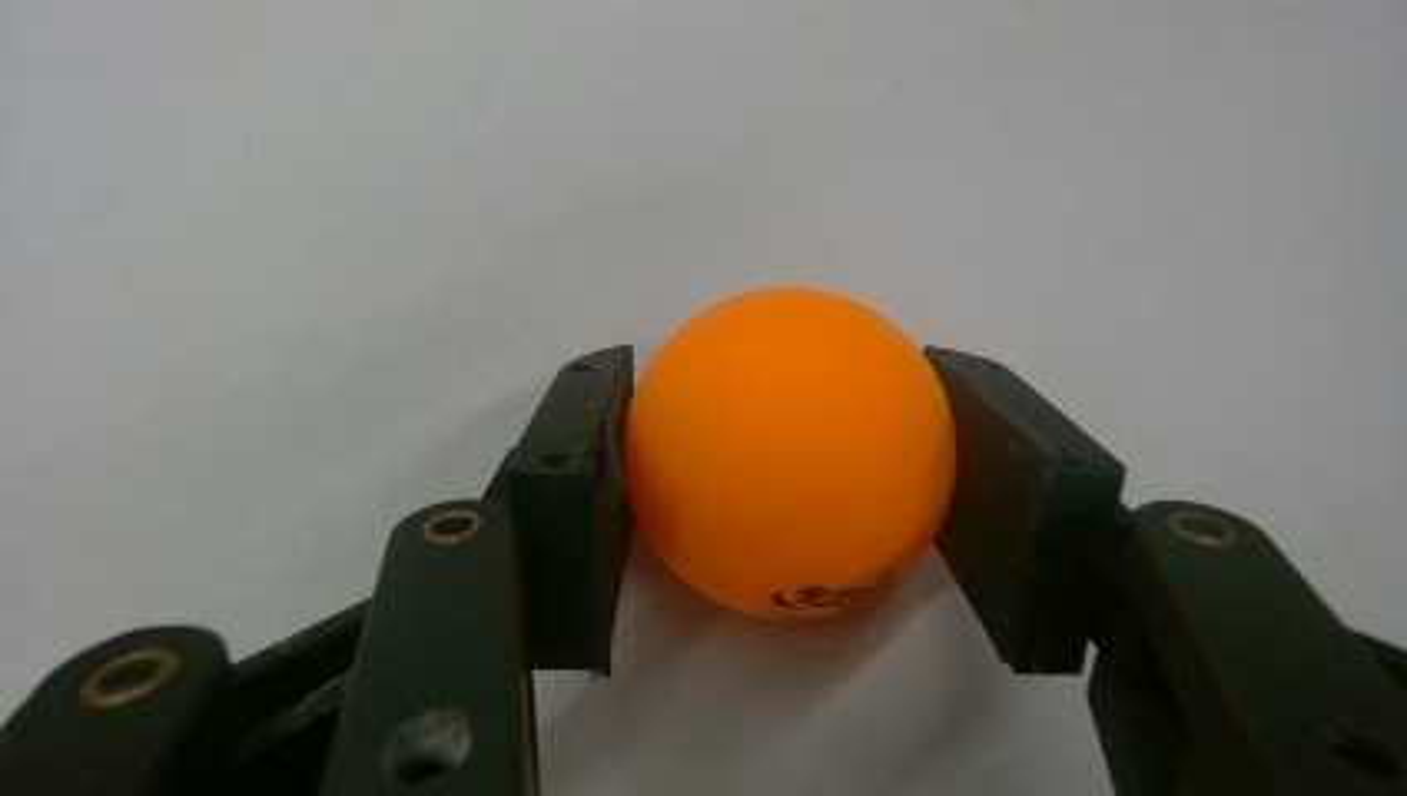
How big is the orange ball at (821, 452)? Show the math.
True span: about 3.4 cm
Edges: (625, 452), (954, 452)
Span in pixels = 954 - 625 = 329 px
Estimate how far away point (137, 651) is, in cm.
5.8
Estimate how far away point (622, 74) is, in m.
0.154
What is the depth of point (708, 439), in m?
0.068
